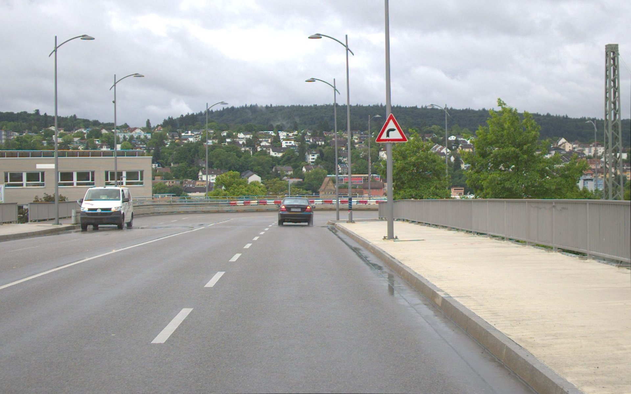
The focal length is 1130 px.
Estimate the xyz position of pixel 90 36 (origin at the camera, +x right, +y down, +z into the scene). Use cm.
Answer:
(-1021, -711, 5151)

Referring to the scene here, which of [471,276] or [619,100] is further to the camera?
[619,100]

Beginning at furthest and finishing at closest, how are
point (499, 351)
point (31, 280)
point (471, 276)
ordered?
point (31, 280) → point (471, 276) → point (499, 351)

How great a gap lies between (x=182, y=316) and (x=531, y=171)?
41.9 m

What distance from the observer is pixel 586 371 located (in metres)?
8.05

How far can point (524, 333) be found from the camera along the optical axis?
10094 millimetres

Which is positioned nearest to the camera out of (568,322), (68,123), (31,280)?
(568,322)

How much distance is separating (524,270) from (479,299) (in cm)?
416

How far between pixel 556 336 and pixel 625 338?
579 millimetres

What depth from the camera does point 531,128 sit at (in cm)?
5343

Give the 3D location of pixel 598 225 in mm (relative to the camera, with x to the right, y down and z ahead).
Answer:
(4650, 532, 18346)

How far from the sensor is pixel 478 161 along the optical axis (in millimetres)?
55016

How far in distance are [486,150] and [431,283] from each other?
39546mm

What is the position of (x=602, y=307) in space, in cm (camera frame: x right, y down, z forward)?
(306, 120, 1189)

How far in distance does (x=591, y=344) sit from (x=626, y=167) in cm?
3860

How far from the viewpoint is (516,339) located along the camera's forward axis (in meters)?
9.70

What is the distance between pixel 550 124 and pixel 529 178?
3680 mm

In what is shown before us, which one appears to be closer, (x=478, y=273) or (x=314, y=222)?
(x=478, y=273)

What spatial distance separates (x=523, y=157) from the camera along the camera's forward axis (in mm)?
52828

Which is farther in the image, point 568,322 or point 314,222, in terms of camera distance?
point 314,222

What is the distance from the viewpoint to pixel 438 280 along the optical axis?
1585 cm

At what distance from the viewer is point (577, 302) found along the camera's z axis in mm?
12430

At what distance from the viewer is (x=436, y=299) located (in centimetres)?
1492
